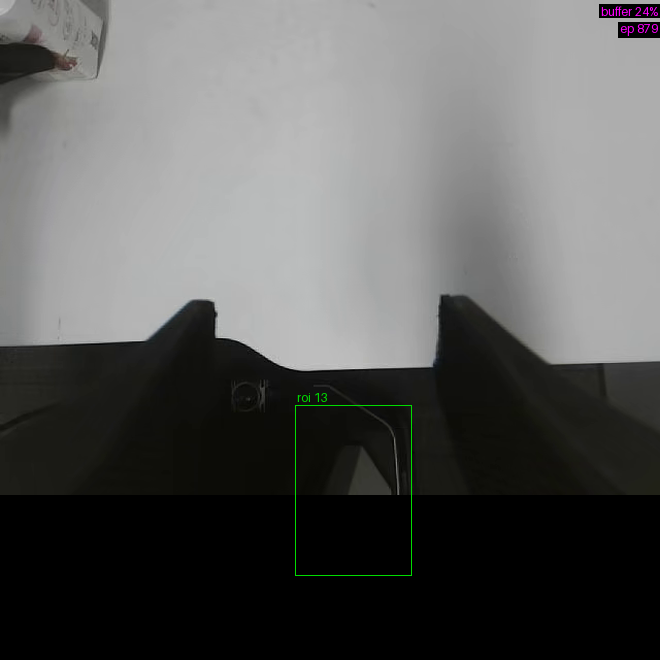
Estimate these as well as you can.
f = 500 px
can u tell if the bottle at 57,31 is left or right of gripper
left
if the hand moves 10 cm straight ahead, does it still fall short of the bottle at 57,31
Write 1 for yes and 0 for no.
1
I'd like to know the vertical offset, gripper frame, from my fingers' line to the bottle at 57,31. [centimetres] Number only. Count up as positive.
5.1
